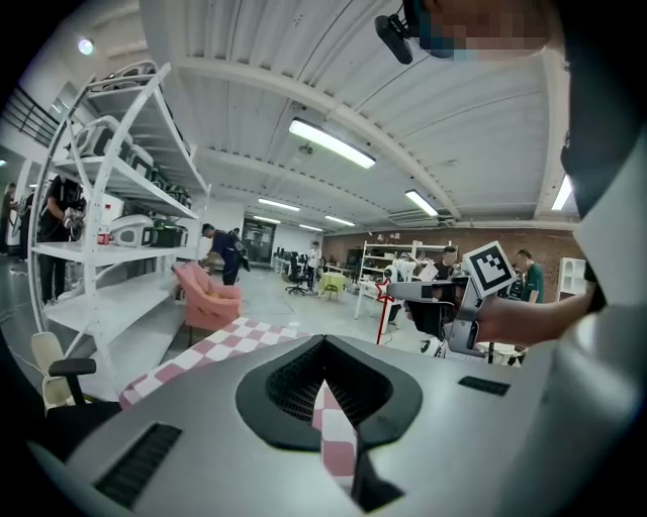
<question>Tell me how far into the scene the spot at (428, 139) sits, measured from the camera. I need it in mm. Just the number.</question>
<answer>1454</answer>
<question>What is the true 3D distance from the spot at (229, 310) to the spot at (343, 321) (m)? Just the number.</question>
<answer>2.091</answer>
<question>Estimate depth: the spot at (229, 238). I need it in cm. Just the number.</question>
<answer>231.1</answer>
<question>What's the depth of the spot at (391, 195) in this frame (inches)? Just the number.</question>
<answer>132.6</answer>
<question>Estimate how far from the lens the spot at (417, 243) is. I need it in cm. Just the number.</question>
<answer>378.8</answer>
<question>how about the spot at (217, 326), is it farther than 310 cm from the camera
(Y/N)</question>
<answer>N</answer>
